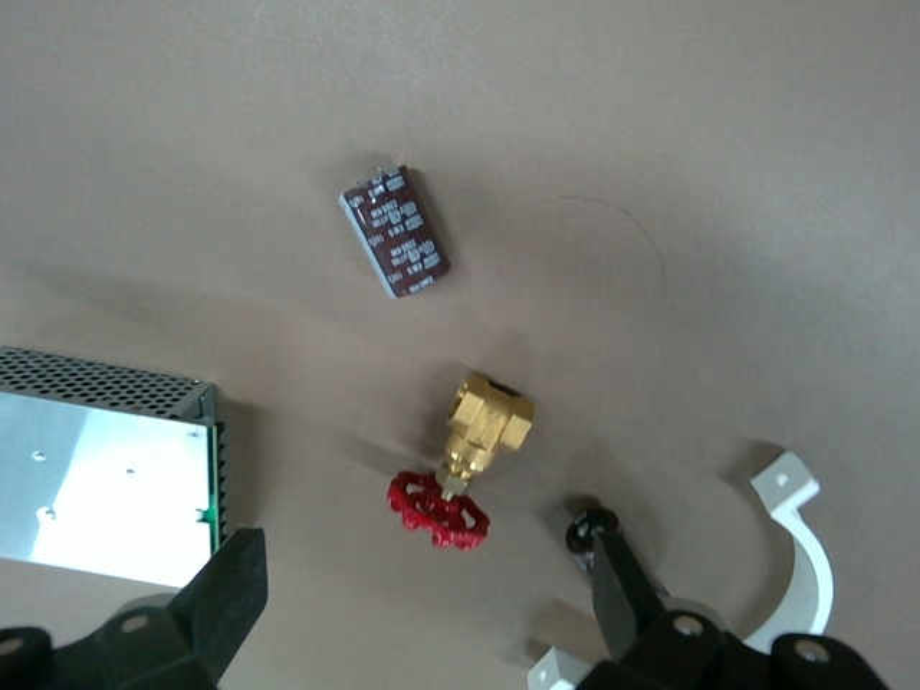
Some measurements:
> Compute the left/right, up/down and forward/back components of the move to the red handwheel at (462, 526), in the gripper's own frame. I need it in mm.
right by 9 mm, down by 25 mm, forward by 87 mm
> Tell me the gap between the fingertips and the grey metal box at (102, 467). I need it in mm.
177 mm
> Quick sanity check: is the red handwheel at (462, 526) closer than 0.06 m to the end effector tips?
no
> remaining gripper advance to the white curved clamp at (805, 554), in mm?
100 mm
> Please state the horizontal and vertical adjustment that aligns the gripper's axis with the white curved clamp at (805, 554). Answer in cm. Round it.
right by 18 cm, down by 4 cm
